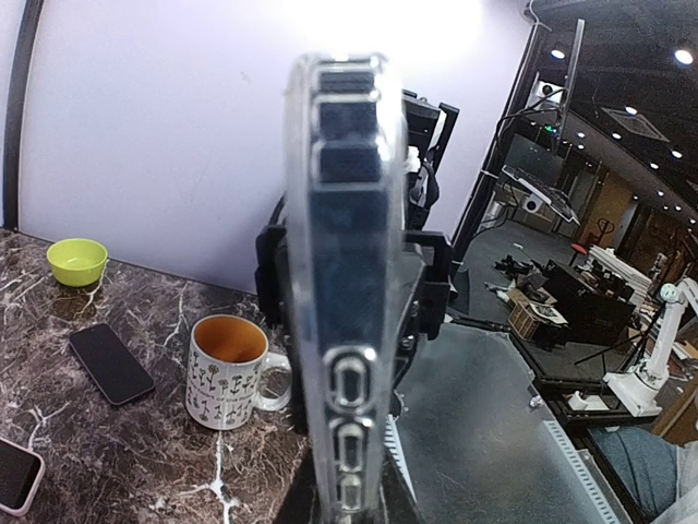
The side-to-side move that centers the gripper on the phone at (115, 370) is 298 mm left.
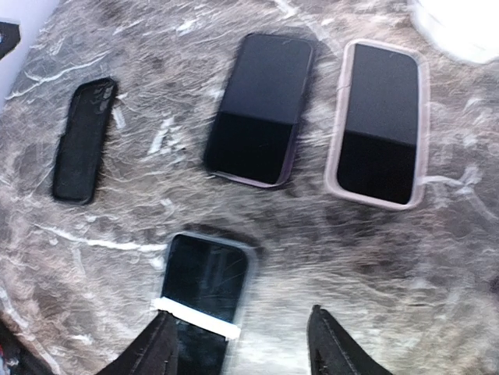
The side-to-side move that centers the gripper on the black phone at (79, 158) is 186 mm left.
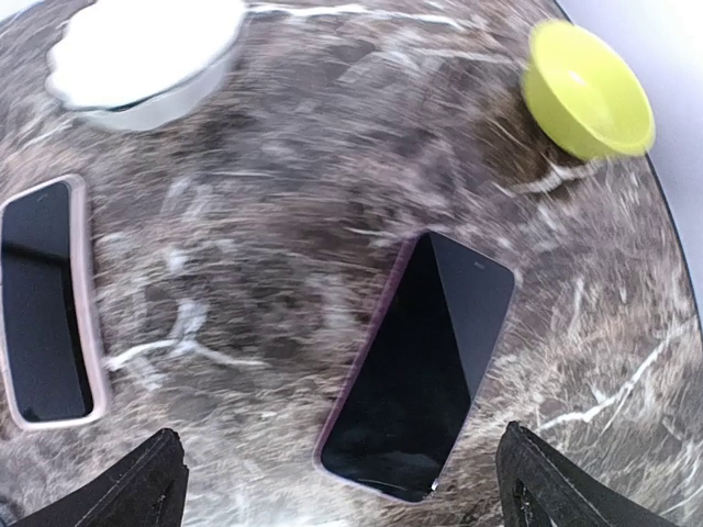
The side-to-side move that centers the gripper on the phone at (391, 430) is 26 mm right.
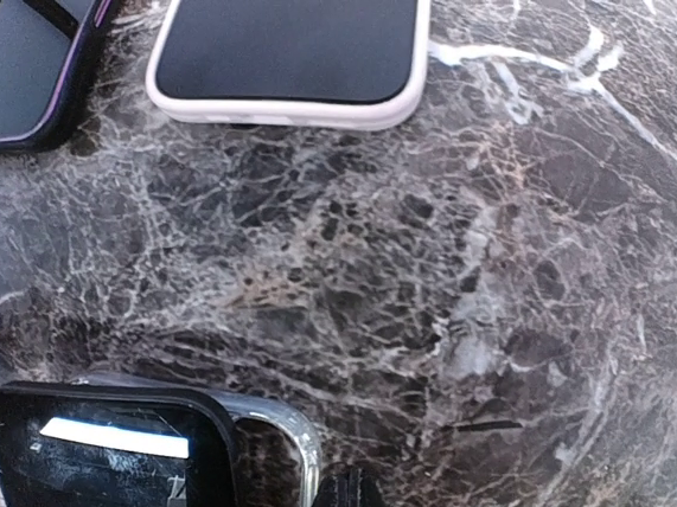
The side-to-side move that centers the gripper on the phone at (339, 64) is 2 mm left.
